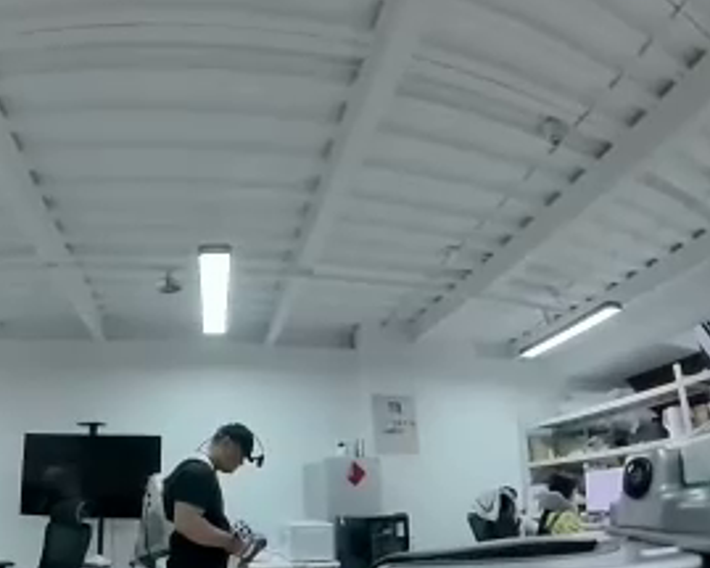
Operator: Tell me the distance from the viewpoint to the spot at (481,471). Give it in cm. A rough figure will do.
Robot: 375 cm
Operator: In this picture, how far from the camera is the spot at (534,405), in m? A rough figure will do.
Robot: 4.40 m
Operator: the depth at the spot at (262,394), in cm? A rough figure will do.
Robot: 347 cm
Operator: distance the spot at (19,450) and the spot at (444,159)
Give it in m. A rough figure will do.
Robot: 3.94 m
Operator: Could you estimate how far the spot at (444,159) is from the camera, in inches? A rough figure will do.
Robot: 100 in
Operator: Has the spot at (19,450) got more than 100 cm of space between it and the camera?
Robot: Yes
